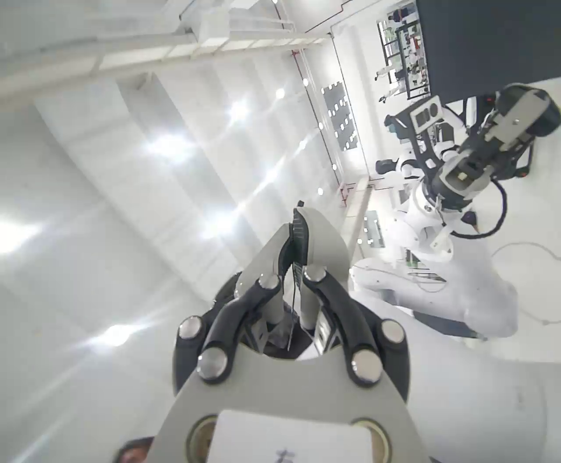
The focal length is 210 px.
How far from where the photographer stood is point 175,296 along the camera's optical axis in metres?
2.837

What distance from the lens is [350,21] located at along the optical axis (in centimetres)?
518.2

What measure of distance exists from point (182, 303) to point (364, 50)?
6988 mm

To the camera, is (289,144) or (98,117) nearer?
(98,117)

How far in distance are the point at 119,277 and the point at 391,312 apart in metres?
2.957

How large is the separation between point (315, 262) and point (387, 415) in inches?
2.32

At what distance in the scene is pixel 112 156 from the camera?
2.293 metres

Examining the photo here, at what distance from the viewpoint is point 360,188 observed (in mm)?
6771

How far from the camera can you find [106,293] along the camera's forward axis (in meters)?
2.217

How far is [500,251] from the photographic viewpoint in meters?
2.696

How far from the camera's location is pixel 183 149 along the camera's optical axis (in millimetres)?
3022

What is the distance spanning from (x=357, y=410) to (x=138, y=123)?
3462mm

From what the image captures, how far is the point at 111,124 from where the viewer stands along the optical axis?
227.9cm

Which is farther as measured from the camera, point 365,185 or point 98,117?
point 365,185

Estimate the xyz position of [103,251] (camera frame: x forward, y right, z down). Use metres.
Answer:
(2.222, -2.112, 0.355)

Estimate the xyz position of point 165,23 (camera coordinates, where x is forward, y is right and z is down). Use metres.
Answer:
(2.452, -1.596, -2.499)

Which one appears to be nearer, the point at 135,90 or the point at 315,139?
the point at 135,90

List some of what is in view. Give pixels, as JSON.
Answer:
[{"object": "thin black strap", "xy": [294, 286]}]
